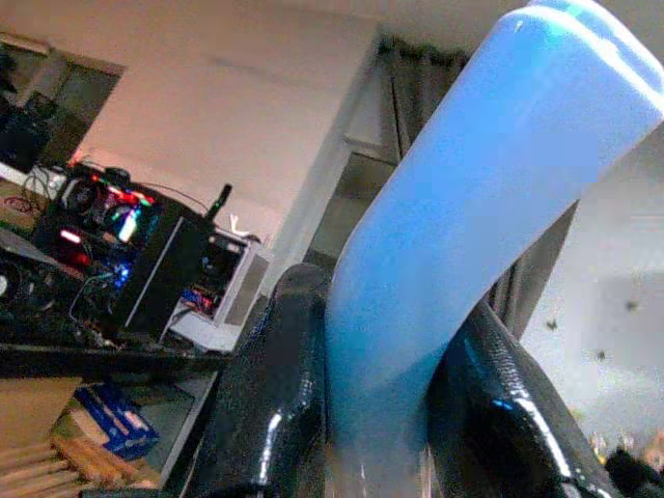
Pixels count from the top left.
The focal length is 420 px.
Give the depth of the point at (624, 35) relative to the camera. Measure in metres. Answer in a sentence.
Relative to the camera, the point at (624, 35) sits at a depth of 0.060 m.
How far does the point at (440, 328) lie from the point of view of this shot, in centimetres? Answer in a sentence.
The camera sees the point at (440, 328) at a depth of 6.4 cm.
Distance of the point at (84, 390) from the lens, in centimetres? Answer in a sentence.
The estimated depth of the point at (84, 390) from the camera is 109.7 cm.
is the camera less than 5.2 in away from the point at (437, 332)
yep
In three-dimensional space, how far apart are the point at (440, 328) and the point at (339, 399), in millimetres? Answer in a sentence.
In the real scene, the point at (440, 328) and the point at (339, 399) are separated by 21 mm, point to point.
